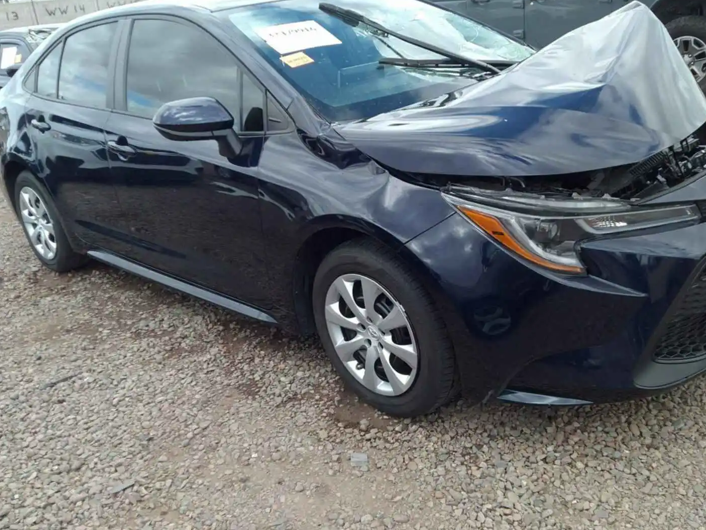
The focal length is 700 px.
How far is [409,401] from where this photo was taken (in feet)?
8.92

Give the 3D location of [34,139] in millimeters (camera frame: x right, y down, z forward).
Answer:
(-1947, -771, 4409)

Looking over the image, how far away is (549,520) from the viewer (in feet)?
7.50

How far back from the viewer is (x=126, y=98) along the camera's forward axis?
368 cm

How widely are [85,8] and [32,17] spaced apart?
3.31 meters

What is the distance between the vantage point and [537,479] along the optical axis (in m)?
2.46

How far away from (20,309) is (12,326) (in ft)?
0.79

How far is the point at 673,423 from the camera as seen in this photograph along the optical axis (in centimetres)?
261

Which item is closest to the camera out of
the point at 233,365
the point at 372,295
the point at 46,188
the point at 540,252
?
the point at 540,252

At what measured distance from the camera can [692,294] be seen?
2.24 metres

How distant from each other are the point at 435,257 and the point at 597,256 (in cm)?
54

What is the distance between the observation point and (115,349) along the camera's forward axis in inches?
150

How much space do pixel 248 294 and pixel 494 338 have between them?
133cm

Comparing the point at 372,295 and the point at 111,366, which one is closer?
the point at 372,295

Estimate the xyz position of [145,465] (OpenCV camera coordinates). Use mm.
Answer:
(-821, 797, 2847)

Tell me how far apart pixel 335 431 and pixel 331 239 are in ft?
2.57

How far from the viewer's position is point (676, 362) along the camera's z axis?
2.35 metres

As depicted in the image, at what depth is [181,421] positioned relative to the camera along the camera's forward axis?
3091 millimetres

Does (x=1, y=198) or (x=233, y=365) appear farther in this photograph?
(x=1, y=198)

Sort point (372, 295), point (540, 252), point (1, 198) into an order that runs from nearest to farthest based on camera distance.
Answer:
1. point (540, 252)
2. point (372, 295)
3. point (1, 198)

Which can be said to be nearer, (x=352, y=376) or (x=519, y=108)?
(x=519, y=108)

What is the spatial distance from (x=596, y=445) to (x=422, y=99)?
1587 mm

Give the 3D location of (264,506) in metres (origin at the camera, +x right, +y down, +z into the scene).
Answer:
(-0.31, 0.86, 2.53)
